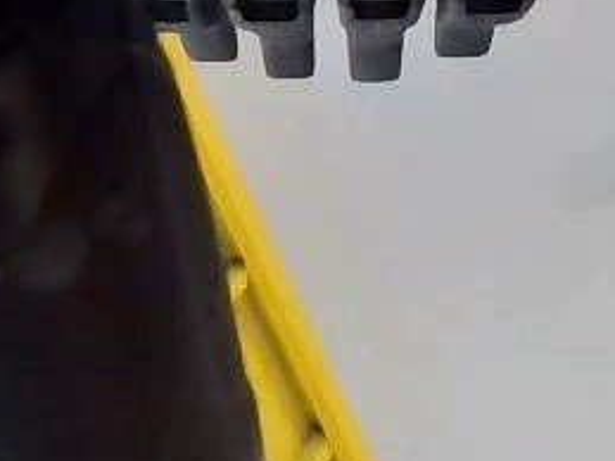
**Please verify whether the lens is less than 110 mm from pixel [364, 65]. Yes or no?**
No

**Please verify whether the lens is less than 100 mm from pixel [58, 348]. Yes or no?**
Yes

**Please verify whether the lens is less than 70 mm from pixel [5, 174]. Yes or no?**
Yes

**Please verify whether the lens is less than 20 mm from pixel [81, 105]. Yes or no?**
No

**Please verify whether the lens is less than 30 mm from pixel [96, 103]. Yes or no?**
No

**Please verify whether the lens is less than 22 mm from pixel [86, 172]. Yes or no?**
No

